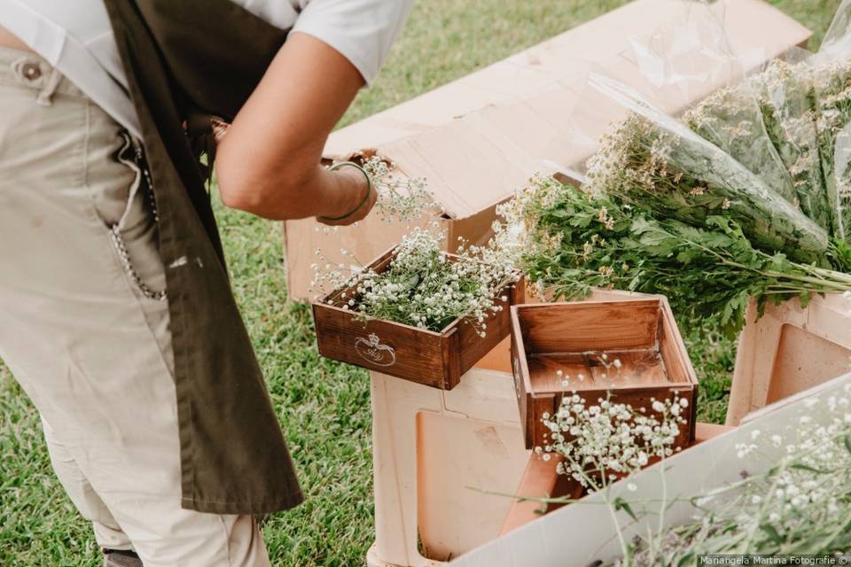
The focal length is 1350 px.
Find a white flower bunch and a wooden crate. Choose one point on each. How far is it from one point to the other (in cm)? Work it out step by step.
White flower bunch: pixel (425, 284), depth ≈ 183.5 cm
Wooden crate: pixel (409, 338), depth ≈ 177.2 cm
Offset in the image plane ≈ 7.4 cm
Depth offset = 183.5 − 177.2 = 6.3 cm
Straight-line distance = √(offset in the image plane² + depth offset²) = √(7.4² + 6.3²) = 9.7 cm
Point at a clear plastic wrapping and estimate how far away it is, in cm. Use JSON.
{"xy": [694, 179], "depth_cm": 187.5}
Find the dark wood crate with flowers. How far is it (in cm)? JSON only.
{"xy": [419, 312], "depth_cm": 179.4}
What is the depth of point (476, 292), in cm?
183.5
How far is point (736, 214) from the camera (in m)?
1.864
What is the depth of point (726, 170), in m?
1.848
